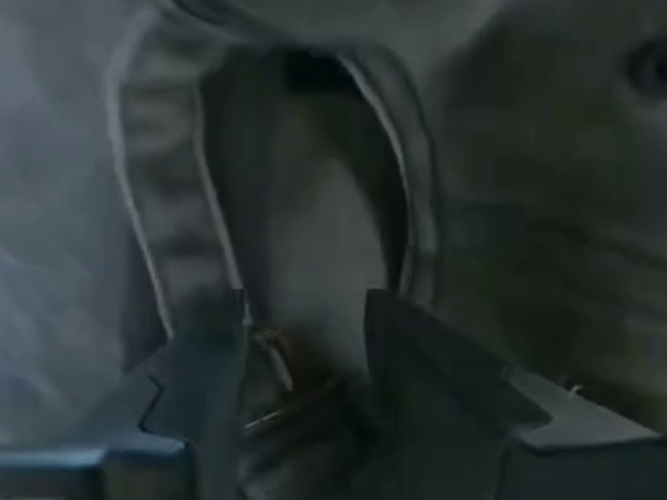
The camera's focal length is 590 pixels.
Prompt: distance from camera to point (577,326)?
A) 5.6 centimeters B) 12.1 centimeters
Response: B

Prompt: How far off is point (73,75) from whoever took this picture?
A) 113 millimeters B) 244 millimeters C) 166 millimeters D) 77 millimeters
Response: A

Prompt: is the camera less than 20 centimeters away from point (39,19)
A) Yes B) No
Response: A

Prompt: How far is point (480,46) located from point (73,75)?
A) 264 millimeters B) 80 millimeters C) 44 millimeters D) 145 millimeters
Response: B

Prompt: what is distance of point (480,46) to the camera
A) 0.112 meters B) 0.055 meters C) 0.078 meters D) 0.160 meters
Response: A

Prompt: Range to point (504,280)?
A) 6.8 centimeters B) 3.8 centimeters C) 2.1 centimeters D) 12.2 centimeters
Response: D

